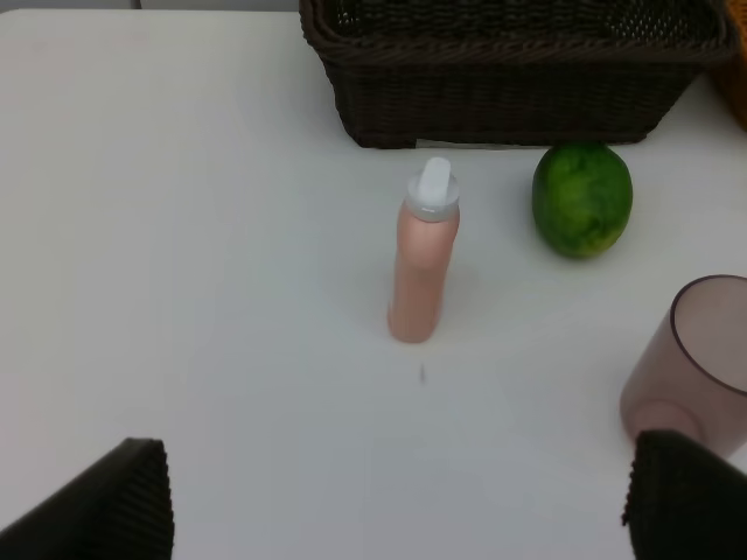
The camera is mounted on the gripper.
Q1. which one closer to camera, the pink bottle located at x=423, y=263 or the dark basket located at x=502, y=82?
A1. The pink bottle

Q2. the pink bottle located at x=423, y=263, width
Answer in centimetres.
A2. 2.8 centimetres

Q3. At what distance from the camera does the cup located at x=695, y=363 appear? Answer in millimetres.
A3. 320 millimetres

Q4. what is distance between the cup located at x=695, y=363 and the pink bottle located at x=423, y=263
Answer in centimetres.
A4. 13.7 centimetres

